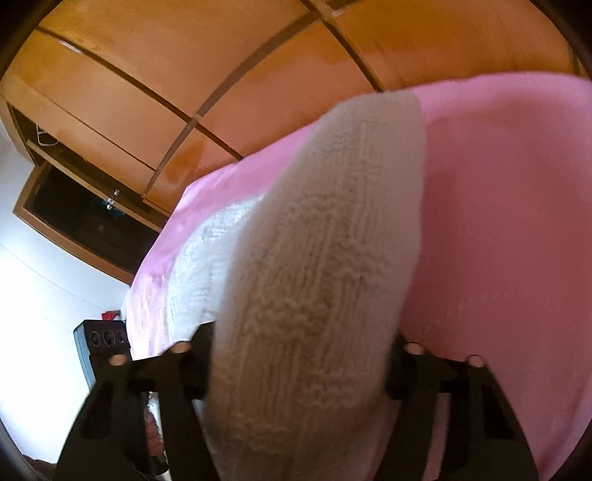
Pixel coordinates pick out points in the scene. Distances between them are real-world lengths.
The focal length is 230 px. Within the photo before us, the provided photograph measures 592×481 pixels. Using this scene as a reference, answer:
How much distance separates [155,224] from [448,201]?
1390mm

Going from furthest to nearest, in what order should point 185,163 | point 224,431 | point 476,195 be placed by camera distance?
point 185,163 > point 476,195 > point 224,431

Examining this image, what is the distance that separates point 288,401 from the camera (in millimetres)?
63

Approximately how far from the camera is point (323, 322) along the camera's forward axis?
2.72 inches

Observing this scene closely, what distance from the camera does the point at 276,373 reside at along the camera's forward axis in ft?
0.21

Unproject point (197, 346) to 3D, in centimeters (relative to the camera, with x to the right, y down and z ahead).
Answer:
(-3.9, 4.0, 8.1)

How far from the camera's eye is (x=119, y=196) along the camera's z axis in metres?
0.95

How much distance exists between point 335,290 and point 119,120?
715 mm

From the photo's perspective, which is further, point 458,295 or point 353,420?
point 458,295

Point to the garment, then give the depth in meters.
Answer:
(326, 259), 0.074 meters

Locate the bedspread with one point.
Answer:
(500, 222)

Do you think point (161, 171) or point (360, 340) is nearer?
point (360, 340)

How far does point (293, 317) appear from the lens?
2.73 inches

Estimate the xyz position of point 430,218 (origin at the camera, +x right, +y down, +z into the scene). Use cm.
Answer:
(9.7, -2.2, 14.3)

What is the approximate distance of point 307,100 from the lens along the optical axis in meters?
0.33

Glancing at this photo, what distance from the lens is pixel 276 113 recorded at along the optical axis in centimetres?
37.5

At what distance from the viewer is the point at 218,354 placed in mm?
73

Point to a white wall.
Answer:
(37, 296)

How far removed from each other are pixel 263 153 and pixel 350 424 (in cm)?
42.0

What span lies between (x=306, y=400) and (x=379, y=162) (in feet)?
0.31
